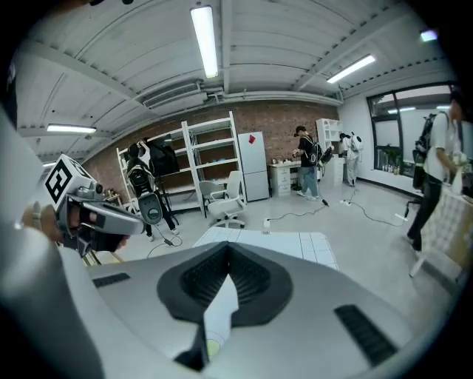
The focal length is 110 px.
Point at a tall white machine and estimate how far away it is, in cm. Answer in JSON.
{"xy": [252, 154], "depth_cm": 221.4}
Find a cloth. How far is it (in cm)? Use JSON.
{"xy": [307, 172], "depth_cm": 193.3}
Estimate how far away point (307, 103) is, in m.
2.395
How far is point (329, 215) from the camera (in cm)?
142.3
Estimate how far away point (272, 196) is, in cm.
261.3
